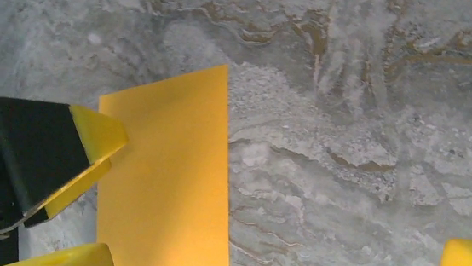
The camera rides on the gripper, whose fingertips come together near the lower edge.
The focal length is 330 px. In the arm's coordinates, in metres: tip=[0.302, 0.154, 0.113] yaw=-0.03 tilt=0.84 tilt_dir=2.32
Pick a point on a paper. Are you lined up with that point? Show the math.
Paper: at (164, 207)
Where the gripper would land if lowered vertically: (394, 216)
Error right in the image ≈ -0.195 m
Error up in the image ≈ -0.007 m (measured in the arm's xy plane; from this camera angle, the point appears above the landing spot)
Image right, in the arm's axes = (cos(yaw), sin(yaw)) = (cos(-0.03), sin(-0.03)) = (1.000, -0.030)
Image up, in the arm's axes = (-sin(yaw), cos(yaw)) = (0.030, 1.000)
Move = error right × image right + error up × image up = -0.195 × (1.000, -0.030) + (-0.007) × (0.030, 1.000) = (-0.195, -0.001) m
New position = tip + move = (0.302, 0.154) + (-0.195, -0.001) = (0.107, 0.153) m
Distance to move = √((-0.195)² + (-0.001)²) = 0.195 m
Lined up (within 0.02 m)? 0.195 ≥ 0.02, so no
